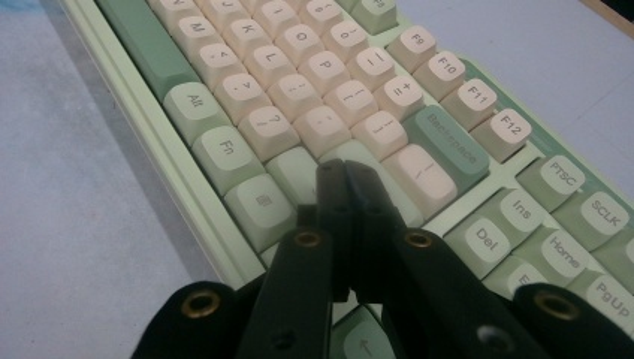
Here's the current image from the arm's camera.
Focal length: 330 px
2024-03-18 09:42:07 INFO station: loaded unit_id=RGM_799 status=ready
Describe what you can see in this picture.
A green and cream keyboard lies at an angle on a pale, bluish-grey surface. Black gripper jaws with brass-coloured fittings reach in from the bottom and cover part of the keys.

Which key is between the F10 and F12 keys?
The F11 key is between them.

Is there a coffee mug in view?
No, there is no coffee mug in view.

Estimate the camera's range to the keyboard at (x=299, y=68). (Unit: m) Just the number.
0.14

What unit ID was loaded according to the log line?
The unit ID is RGM_799.

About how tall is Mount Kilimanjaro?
Mount Kilimanjaro is about 5,895 metres tall.

Is it the point at (x=380, y=147) or the point at (x=609, y=141) that's farther from the camera?
point at (x=609, y=141)

